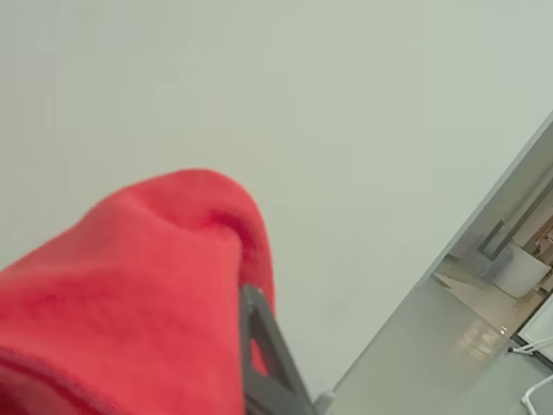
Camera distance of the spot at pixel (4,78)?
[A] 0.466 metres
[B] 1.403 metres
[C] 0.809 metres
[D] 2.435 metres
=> [A]
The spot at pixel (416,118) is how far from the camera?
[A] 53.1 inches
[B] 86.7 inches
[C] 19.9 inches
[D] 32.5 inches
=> [D]
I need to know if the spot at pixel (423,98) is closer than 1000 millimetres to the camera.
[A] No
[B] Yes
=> [B]
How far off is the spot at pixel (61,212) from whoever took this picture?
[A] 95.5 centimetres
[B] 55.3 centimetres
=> [B]
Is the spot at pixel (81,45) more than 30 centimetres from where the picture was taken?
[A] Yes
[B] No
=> [A]
